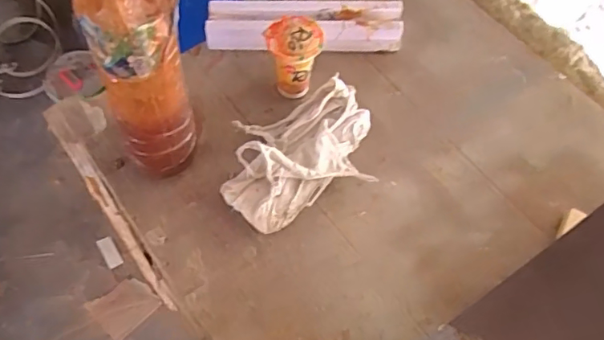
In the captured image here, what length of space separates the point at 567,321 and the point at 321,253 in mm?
279

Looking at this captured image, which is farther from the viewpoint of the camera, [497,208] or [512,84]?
[512,84]

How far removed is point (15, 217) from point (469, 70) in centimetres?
130.3

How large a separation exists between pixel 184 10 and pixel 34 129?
2.130ft

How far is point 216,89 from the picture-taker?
709 millimetres

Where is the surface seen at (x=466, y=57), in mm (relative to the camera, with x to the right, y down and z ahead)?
(238, -160, 773)

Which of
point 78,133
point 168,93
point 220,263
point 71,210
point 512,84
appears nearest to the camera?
point 168,93

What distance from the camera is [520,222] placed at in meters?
0.628

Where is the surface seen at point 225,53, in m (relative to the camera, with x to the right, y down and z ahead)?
(-0.109, -0.163, 0.747)

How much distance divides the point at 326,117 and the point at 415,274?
22.3 cm

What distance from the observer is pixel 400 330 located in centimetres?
55.7

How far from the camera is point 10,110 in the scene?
1598 mm

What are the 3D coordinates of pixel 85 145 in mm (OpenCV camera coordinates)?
(-273, -29, 643)

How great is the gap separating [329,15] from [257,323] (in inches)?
17.58

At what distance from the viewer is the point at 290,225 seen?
615 mm

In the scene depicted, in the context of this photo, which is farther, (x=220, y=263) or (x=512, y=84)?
(x=512, y=84)

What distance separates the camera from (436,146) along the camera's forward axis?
68.9 cm

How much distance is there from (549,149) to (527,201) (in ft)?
0.286

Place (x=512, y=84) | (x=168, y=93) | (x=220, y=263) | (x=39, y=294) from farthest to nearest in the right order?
1. (x=39, y=294)
2. (x=512, y=84)
3. (x=220, y=263)
4. (x=168, y=93)

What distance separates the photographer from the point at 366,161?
2.203ft

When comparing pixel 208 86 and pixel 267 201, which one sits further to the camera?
pixel 208 86

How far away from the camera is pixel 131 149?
582 mm

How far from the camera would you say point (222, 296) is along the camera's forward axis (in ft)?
1.848
